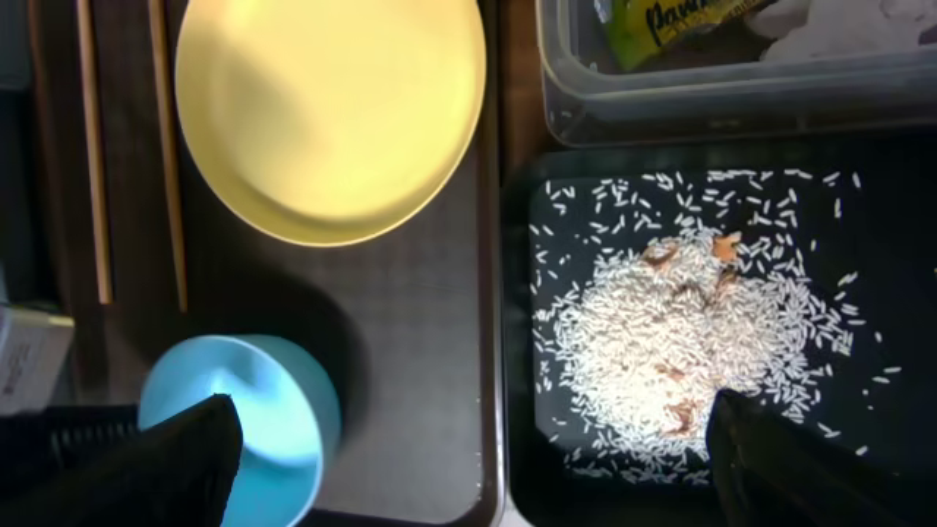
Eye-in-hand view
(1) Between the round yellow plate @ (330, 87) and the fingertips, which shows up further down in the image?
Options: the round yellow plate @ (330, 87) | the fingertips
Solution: the fingertips
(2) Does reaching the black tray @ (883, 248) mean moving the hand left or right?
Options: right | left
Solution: right
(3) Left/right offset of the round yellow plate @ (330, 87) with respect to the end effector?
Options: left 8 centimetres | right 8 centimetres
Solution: left 8 centimetres
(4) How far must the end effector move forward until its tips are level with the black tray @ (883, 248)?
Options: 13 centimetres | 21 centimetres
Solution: 13 centimetres
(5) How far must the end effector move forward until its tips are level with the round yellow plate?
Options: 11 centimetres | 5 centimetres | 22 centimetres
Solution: 22 centimetres
